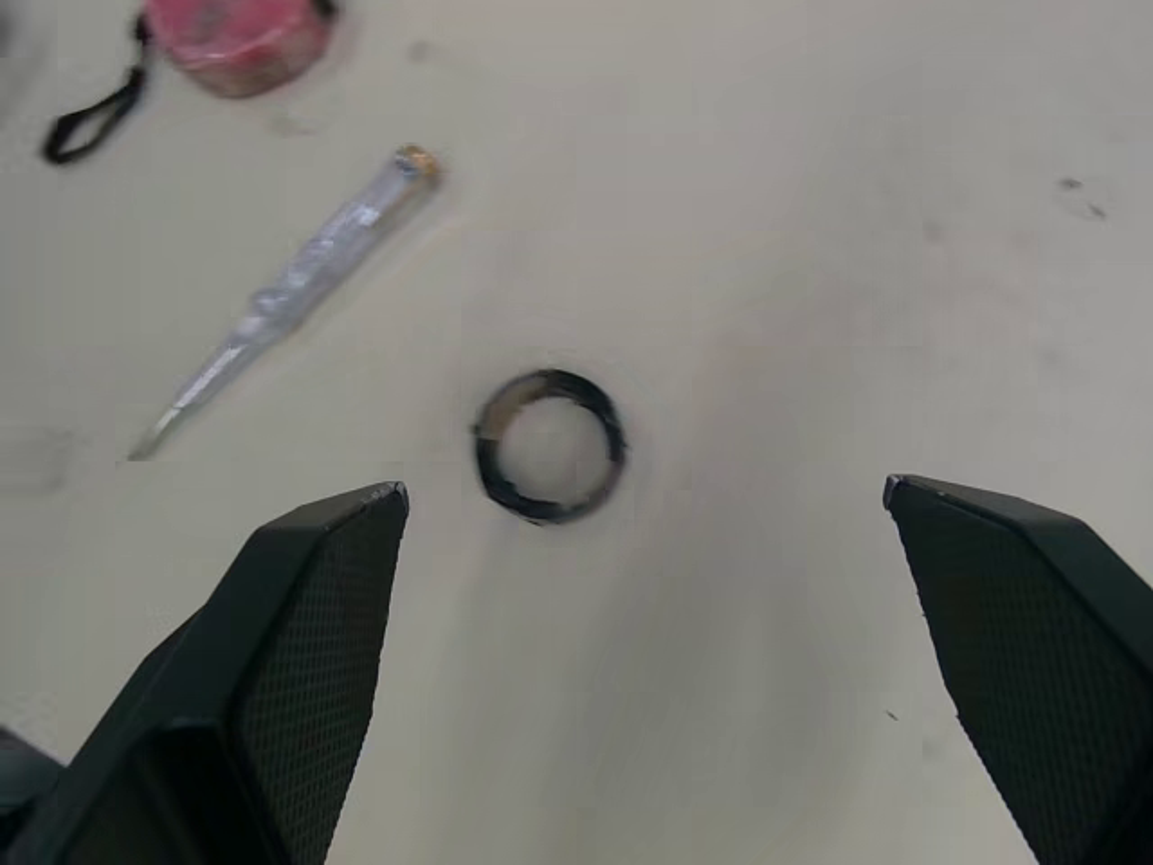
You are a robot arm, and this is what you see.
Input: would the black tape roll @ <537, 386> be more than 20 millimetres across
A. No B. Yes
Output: B
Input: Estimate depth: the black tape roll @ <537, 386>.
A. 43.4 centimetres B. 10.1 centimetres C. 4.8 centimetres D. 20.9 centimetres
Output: D
